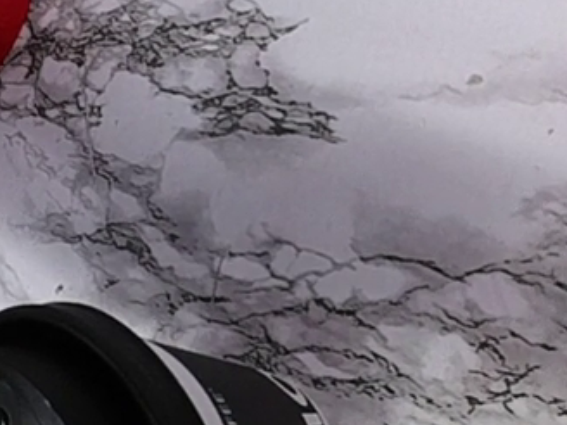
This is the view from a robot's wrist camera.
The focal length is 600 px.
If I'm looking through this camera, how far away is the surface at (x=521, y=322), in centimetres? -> 18.1 centimetres
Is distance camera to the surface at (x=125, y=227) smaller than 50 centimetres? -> Yes
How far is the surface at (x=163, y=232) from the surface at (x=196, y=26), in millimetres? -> 98 millimetres
